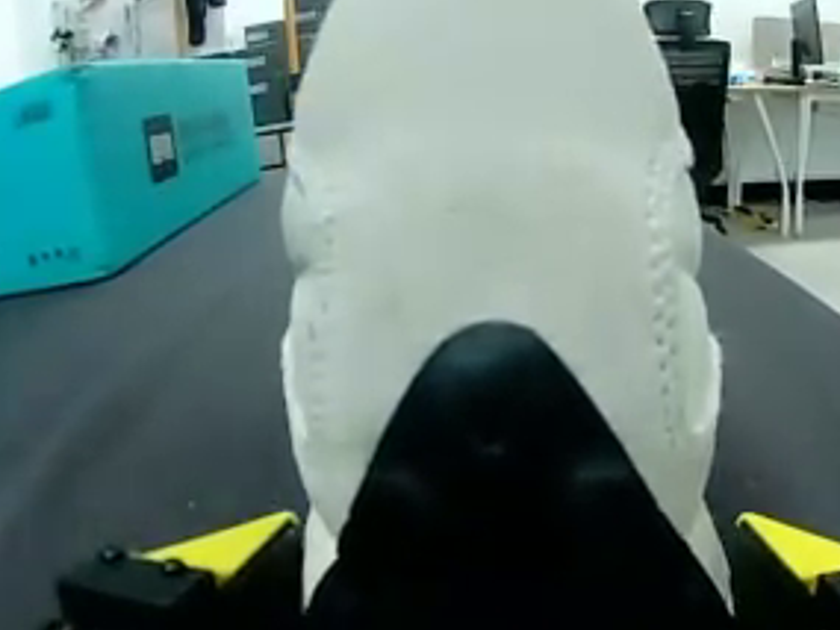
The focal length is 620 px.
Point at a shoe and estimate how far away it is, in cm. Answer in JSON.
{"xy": [490, 160], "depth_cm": 7.1}
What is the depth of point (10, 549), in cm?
12.7
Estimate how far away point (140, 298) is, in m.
0.330
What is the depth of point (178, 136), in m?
0.497
